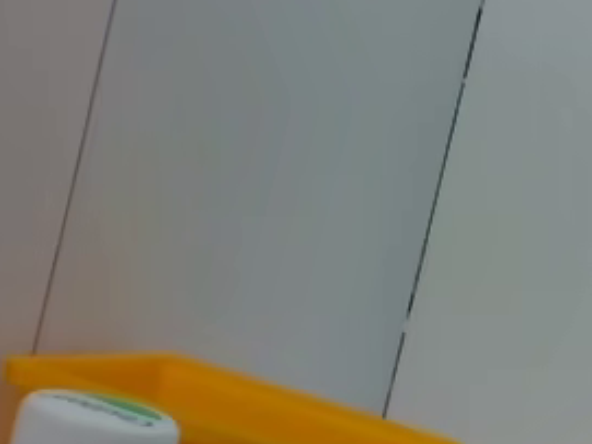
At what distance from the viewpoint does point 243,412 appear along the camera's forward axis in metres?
0.723

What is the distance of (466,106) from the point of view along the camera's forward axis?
1.039 metres

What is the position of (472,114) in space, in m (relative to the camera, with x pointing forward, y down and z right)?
(1.036, -0.084, 0.139)

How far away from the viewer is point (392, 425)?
2.268ft

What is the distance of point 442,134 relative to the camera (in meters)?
1.034

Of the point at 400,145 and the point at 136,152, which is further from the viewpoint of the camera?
the point at 400,145

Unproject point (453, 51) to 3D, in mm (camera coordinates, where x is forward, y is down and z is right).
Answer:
(1017, -131, 121)

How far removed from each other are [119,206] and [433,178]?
0.383 metres

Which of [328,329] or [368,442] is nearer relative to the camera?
[368,442]

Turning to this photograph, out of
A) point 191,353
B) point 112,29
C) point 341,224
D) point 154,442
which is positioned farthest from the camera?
point 341,224

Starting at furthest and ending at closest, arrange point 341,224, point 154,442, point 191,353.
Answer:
point 341,224
point 191,353
point 154,442

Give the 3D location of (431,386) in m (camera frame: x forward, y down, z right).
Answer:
(1.032, 0.128, 0.105)

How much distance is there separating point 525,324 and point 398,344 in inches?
4.17

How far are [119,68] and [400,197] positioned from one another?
14.05 inches

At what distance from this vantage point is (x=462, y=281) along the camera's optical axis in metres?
1.028

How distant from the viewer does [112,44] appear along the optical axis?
26.81 inches

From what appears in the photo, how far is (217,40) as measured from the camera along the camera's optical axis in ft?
2.483

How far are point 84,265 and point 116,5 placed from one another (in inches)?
5.32

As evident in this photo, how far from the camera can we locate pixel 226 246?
809 mm

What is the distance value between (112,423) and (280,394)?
467mm

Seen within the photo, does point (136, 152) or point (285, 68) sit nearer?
point (136, 152)

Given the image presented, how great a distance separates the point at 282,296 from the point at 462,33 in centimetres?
27.9

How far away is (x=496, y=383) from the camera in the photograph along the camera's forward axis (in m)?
1.005
